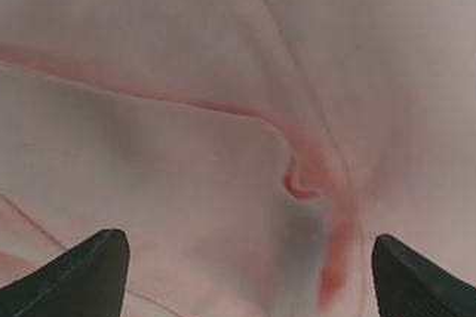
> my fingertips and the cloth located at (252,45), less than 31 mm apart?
No.
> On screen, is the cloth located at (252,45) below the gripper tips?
No.
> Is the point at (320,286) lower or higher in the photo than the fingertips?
Lower.
